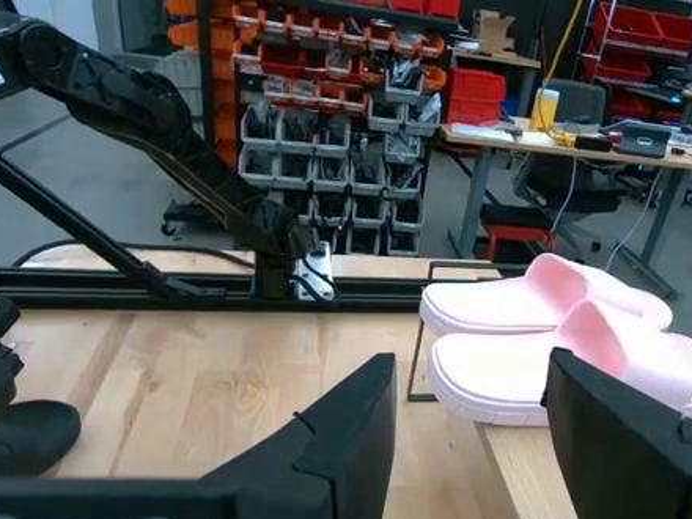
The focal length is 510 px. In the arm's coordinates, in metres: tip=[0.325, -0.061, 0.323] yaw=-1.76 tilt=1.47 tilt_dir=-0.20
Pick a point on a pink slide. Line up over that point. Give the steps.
Pink slide: at (521, 305)
Spot straight below the gripper: below the picture
Gap right in the picture ≈ 0.099 m
Gap up in the picture ≈ 0.320 m
Picture right, in the arm's axes = (cos(yaw), sin(yaw)) = (cos(-1.76), sin(-1.76)) = (-0.188, -0.982)
Picture up, in the arm's axes = (-sin(yaw), cos(yaw)) = (0.982, -0.188)
Move = gap right · picture right + gap up · picture up = 0.099 · (-0.188, -0.982) + 0.320 · (0.982, -0.188) = (0.296, -0.157) m
New position = tip + move = (0.325, -0.061) + (0.296, -0.157) = (0.621, -0.218) m
Distance to move = √(0.296² + (-0.157)²) = 0.335 m
Lined up before the move (within 0.02 m)? 0.335 ≥ 0.02, so no
